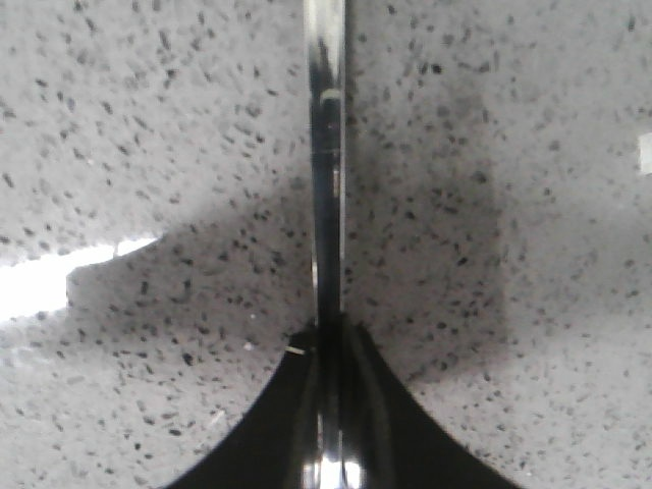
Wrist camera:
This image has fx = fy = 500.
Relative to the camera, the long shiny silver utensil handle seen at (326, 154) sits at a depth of 112 mm.
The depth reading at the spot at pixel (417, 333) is 127 mm.
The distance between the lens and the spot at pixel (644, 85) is 117 mm.
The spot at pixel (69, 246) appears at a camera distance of 111 mm.
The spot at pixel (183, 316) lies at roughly 119 mm from the camera.
